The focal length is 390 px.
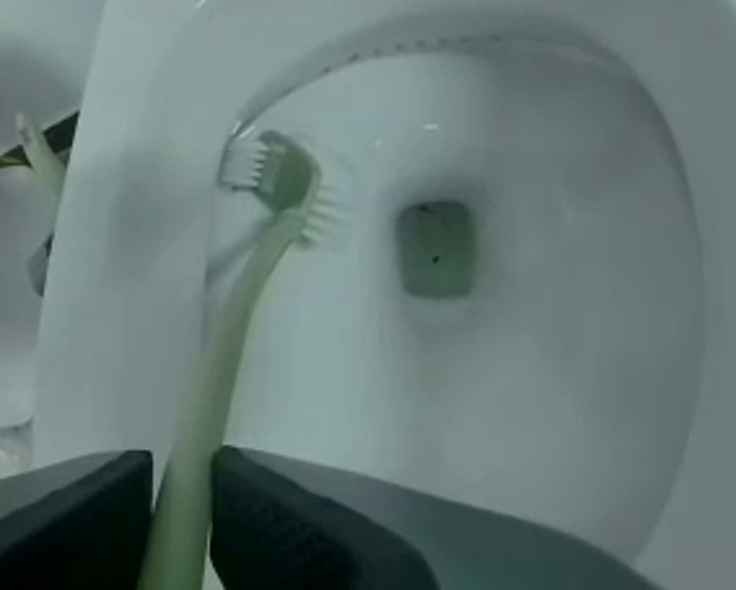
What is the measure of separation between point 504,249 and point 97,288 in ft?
1.001

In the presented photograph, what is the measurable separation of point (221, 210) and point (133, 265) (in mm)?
95

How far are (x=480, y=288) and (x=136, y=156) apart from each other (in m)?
0.294

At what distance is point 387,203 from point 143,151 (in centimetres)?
22.9

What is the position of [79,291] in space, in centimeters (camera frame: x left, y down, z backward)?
(12.7, 0.1, -14.2)

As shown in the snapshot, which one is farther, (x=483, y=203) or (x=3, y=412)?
(x=3, y=412)

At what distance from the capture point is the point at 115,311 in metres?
0.148

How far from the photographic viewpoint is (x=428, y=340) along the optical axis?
1.166 feet

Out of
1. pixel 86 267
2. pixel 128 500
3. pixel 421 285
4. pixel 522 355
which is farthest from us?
pixel 421 285

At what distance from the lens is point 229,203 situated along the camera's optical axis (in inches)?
9.63

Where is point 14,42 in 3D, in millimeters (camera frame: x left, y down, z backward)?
(574, -458, -400)

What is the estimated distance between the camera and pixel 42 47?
0.438 meters

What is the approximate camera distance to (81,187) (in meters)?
0.152

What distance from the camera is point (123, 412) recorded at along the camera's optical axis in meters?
0.142

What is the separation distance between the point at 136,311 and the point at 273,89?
18.0cm

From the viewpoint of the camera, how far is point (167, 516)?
92mm

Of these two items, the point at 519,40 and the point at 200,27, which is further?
the point at 519,40

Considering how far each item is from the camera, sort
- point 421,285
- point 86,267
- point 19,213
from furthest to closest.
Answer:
point 19,213 → point 421,285 → point 86,267

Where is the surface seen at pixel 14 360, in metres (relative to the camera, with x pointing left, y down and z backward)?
(0.626, 0.147, -0.514)

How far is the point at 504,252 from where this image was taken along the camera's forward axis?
1.123 ft

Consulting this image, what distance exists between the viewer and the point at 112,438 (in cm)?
13.5

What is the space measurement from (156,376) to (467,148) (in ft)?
0.909

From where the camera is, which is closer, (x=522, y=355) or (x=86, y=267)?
(x=86, y=267)
